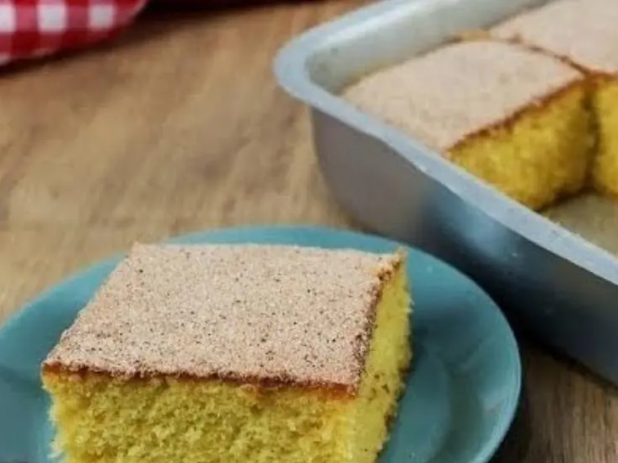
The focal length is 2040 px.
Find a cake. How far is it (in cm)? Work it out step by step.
Location: (233, 379)
Edge pixels: (51, 411), (409, 345)
Size in the image = sqrt((409 - 51)^2 + (411 - 345)^2) = 364 px
Real size ≈ 9.7 cm
Depth = focal length * real size / size in the image = 2040 * 9.7 / 364 = 54.4 cm
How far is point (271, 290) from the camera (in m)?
0.56
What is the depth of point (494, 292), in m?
0.61
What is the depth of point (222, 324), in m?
0.55
